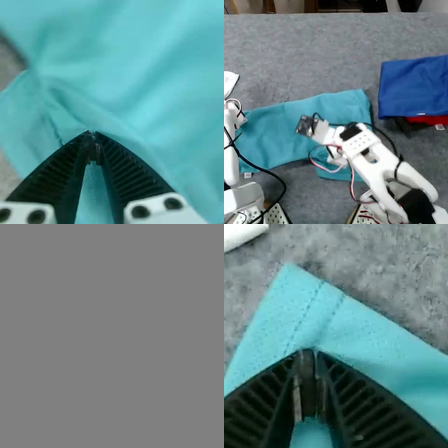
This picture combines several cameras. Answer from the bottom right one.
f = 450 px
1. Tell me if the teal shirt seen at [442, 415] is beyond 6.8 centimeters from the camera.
yes
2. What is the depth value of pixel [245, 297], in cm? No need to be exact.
Maybe 13 centimeters.
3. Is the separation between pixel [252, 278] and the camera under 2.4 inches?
no
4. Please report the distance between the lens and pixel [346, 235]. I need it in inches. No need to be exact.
Close to 5 inches.
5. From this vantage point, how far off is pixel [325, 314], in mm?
124 millimeters, roughly.
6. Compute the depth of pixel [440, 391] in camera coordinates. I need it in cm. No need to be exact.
Estimated at 13 centimeters.
